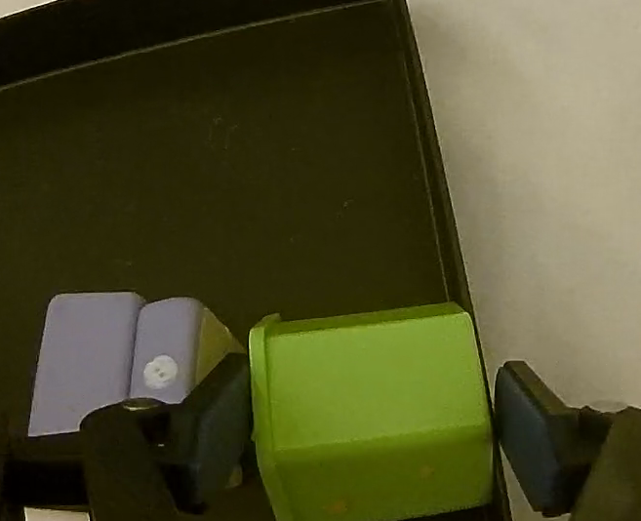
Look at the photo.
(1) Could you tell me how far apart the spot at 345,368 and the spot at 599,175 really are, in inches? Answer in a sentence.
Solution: The straight-line distance between the spot at 345,368 and the spot at 599,175 is 4.6 in.
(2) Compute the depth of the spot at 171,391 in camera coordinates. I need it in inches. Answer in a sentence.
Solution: Relative to the camera, the spot at 171,391 sits at a depth of 6.4 in.
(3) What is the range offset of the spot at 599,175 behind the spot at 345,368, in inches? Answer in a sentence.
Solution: Relative to the camera, the spot at 599,175 is deeper than the spot at 345,368 by 2.9 in.
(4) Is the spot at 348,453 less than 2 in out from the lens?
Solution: nope
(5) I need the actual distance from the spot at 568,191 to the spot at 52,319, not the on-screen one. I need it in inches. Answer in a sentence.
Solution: The direct distance between the spot at 568,191 and the spot at 52,319 works out to 5.9 in.
